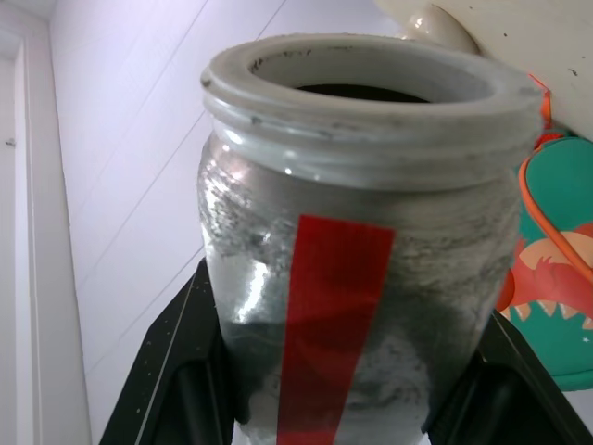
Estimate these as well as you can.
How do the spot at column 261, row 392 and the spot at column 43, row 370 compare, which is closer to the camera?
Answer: the spot at column 261, row 392
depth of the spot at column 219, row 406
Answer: 6.3 cm
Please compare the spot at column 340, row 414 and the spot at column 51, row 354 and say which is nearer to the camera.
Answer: the spot at column 340, row 414
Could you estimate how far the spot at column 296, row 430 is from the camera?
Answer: 6.4 cm
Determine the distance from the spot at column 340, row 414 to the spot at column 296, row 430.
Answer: 0.9 cm
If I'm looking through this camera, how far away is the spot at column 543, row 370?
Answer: 6.1 cm
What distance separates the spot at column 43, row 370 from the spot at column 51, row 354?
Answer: 4.0 cm
